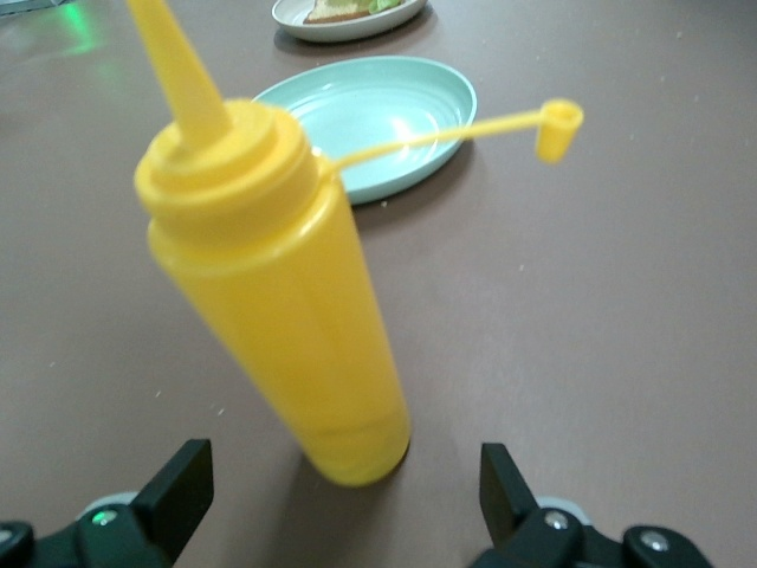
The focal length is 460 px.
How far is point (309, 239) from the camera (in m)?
0.095
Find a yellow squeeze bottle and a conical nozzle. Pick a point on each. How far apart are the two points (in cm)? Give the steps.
Yellow squeeze bottle: pixel (253, 233), depth ≈ 8.9 cm
Conical nozzle: pixel (191, 91), depth ≈ 8.4 cm
Gap in the image plane ≈ 2.8 cm
Depth gap = 8.9 - 8.4 = 0.5 cm
Total distance = sqrt(gap in the image plane^2 + depth gap^2) = sqrt(2.8^2 + 0.5^2) = 2.8 cm
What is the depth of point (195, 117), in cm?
8.7
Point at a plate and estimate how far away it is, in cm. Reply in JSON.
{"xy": [353, 105], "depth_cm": 39.9}
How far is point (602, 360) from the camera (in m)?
0.212
